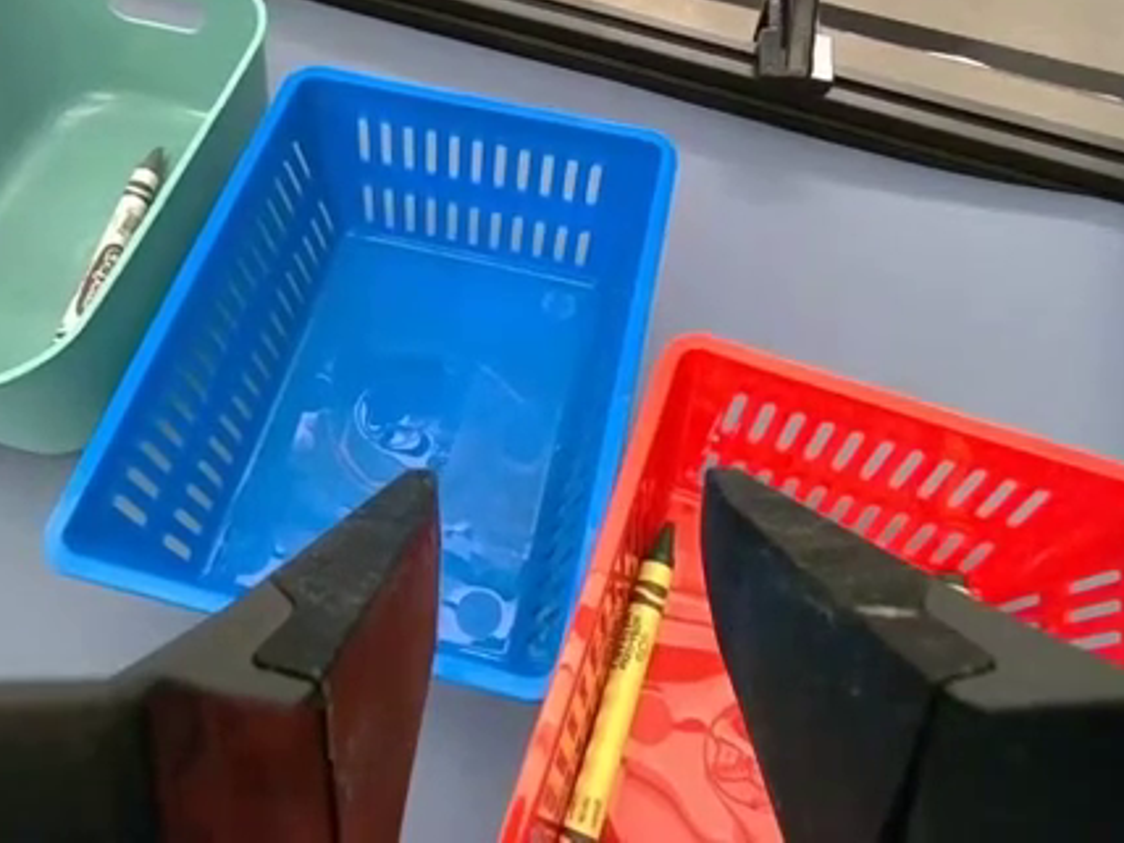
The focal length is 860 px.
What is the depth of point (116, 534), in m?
0.19
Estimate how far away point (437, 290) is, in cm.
27.3
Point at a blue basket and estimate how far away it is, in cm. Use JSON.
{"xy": [400, 329], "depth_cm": 26.6}
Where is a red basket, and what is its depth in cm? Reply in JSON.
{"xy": [994, 505], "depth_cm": 20.2}
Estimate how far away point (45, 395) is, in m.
0.20
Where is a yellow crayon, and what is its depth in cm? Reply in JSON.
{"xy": [602, 752], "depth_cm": 19.9}
